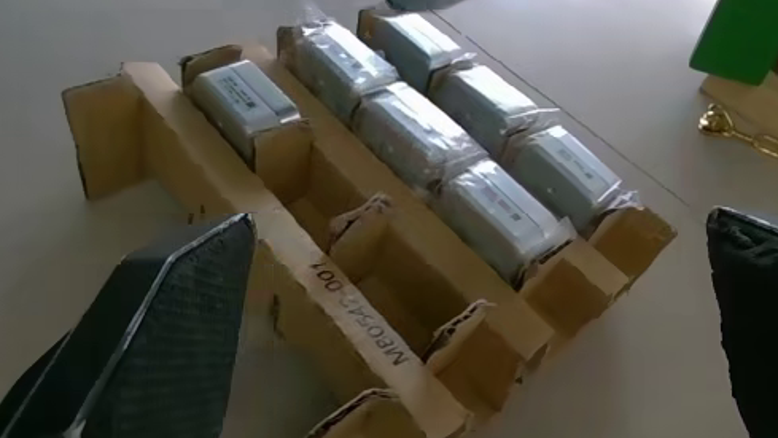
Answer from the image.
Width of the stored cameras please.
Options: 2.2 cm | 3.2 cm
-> 3.2 cm
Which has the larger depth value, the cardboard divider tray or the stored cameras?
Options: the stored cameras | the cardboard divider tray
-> the stored cameras
